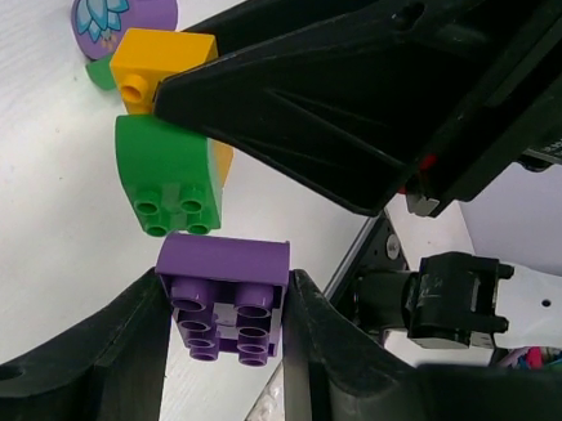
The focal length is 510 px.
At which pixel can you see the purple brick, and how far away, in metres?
(226,260), 0.121 metres

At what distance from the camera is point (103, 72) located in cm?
29.8

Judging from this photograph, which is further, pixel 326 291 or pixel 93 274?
pixel 326 291

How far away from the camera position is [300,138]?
15.5cm

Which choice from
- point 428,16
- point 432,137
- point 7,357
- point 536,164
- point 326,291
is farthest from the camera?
point 326,291

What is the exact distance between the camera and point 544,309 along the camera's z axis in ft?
1.374

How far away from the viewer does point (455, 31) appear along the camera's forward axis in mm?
122

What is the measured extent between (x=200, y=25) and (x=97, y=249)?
0.184 meters

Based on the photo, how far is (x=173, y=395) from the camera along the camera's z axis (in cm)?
34.8

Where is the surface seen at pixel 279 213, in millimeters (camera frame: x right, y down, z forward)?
(-2, 2, 448)

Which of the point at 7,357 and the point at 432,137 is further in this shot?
the point at 7,357

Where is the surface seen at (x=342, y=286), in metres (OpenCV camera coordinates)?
(0.061, 0.077, 0.512)

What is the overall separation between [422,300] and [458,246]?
0.339 m

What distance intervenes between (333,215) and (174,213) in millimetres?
345

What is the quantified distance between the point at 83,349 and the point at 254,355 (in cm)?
8.1

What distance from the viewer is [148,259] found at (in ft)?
1.101

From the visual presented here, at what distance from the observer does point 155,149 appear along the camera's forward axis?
6.50 inches

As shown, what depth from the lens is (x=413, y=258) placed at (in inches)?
25.53
